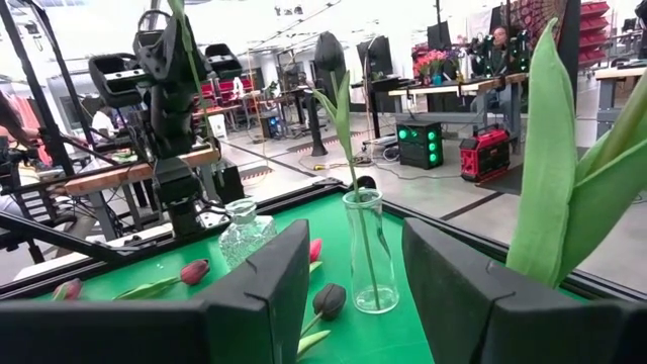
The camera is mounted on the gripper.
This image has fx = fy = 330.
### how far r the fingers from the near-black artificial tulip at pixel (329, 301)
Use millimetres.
Roughly 305 mm.

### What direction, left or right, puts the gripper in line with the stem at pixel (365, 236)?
Right.

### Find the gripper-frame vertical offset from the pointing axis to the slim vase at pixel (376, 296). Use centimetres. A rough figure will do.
21 cm down.

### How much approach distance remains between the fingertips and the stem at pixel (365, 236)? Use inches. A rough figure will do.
Roughly 9 in.

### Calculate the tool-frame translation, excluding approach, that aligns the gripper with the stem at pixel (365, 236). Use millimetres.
38 mm right / 136 mm down.

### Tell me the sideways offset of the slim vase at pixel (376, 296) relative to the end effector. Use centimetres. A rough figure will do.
5 cm right.

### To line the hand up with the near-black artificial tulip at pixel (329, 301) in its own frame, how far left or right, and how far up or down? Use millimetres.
3 mm left / 216 mm down.

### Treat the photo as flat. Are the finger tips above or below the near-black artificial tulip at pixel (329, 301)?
Above.

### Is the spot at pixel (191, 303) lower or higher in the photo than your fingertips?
Lower.

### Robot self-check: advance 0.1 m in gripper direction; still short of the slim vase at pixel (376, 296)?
Yes.

